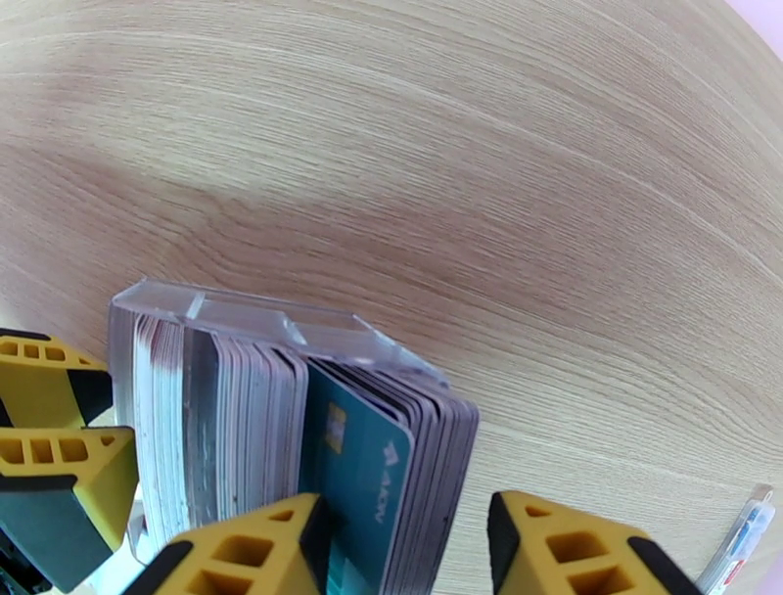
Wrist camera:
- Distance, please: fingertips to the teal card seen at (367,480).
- 0.8 in
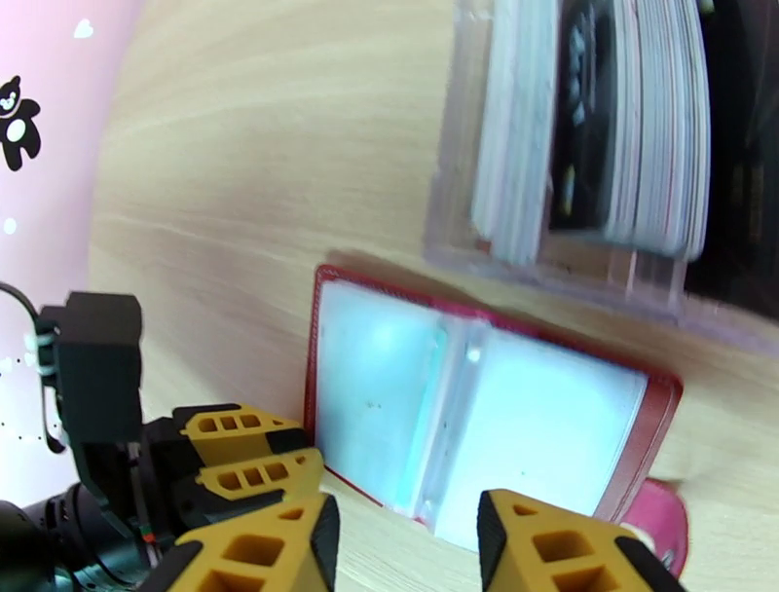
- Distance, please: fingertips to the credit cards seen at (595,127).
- 3.8 in
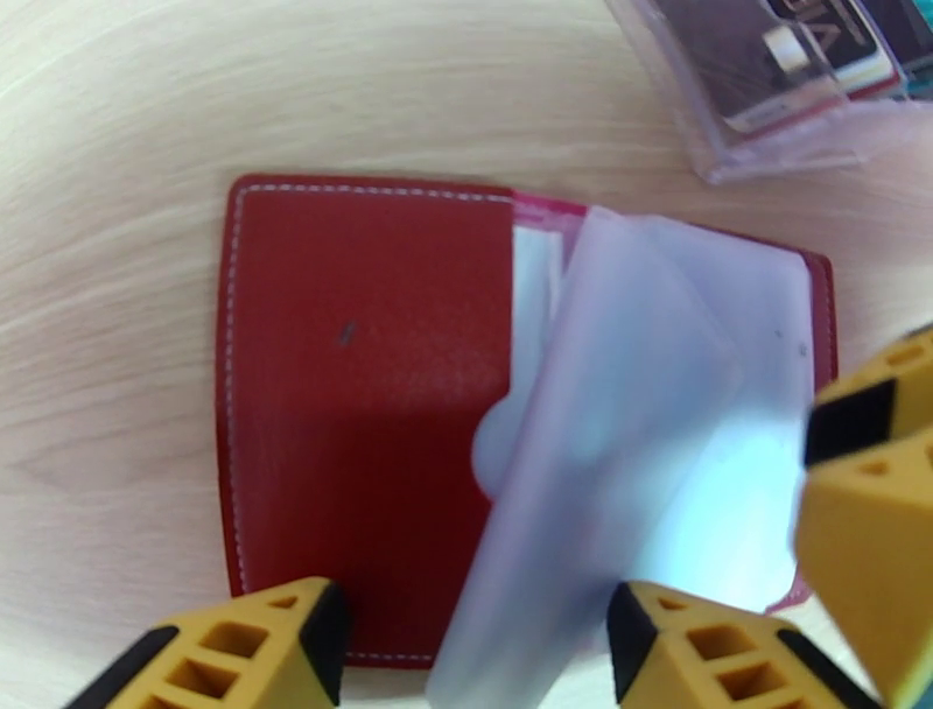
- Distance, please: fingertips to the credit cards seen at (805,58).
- 5.8 in
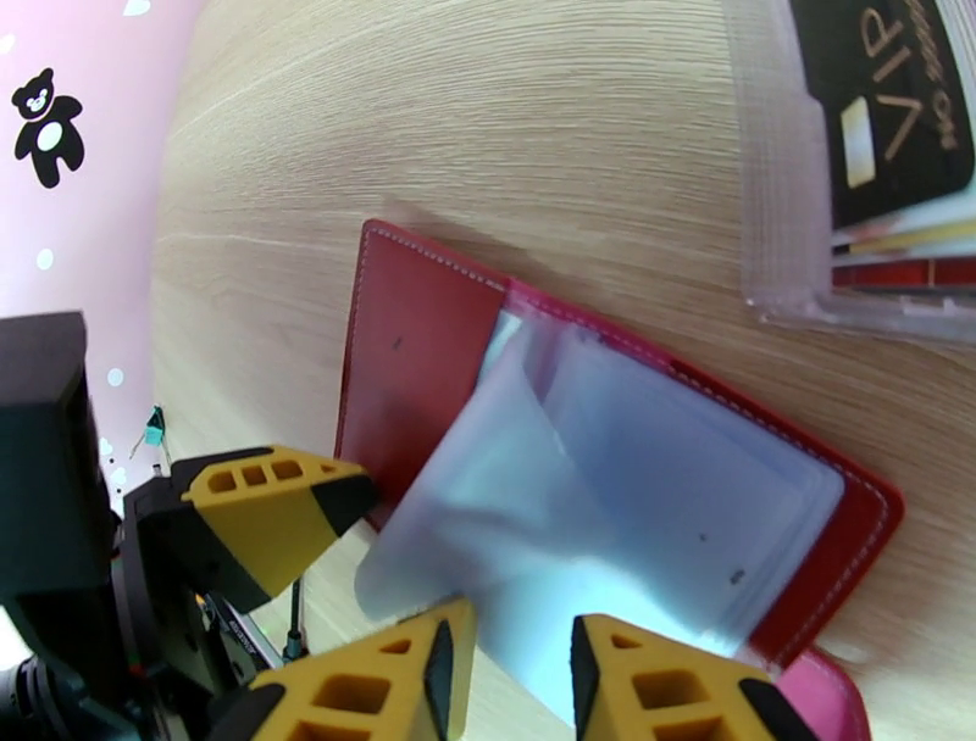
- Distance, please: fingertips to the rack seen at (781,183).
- 4.0 in
